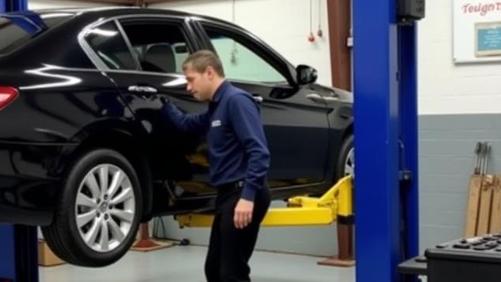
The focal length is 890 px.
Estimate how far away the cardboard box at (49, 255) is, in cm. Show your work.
Edge pixels: (44, 240), (44, 267)
Actual size ~ 25.9 cm
Apparent size = 267 - 240 = 27 px
Depth = focal length * actual size / apparent size = 890 * 25.9 / 27 = 853.7 cm
